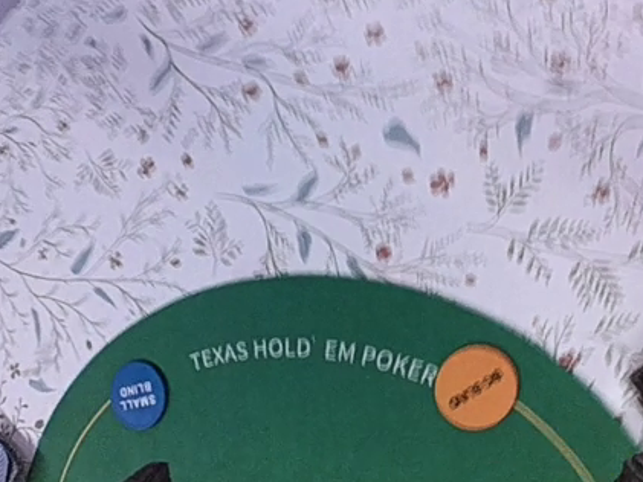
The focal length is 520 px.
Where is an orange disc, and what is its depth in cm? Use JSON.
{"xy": [477, 383], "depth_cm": 29.4}
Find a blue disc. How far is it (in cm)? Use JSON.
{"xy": [138, 395], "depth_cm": 32.0}
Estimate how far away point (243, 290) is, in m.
0.339
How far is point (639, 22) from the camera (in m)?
0.366
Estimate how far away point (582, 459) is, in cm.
27.3
